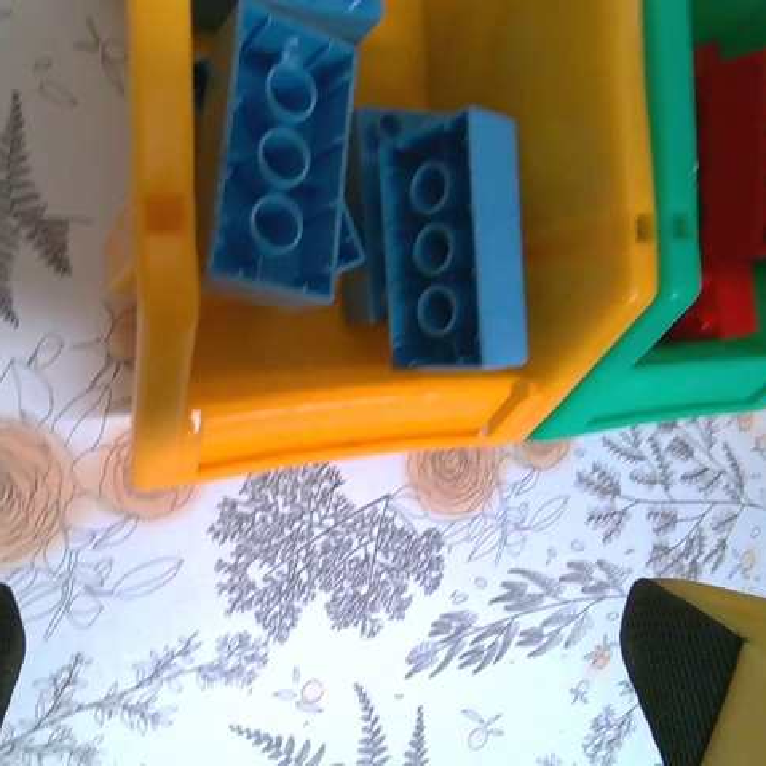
If the arm slides the blue brick at pixel x=280, y=75 to the right in the image, does that move it away from or toward the blue lego at pixel x=450, y=174? Answer in JSON. Answer: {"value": "toward"}
Would a gripper nudging the orange-yellow bin at pixel x=244, y=386 straight to the image's vertical midline push it left or right? Answer in JSON. Answer: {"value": "right"}
After rotating the frame by 180°, which direction from the blue brick at pixel x=280, y=75, right or left, would you look to find the blue lego at pixel x=450, y=174? Answer in JSON. Answer: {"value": "left"}
